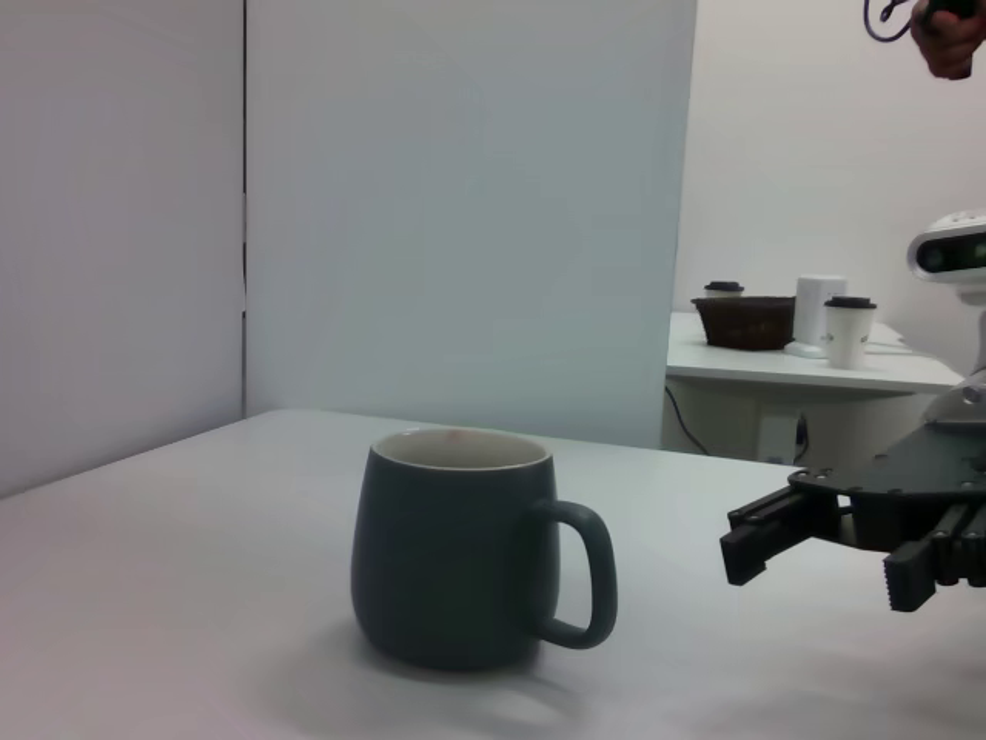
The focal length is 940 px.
Judging by the image, how wide do you think the cup located at x=456, y=558 is? Answer: approx. 11.3 cm
i need the depth for the cup located at x=456, y=558 Answer: approx. 38.6 cm
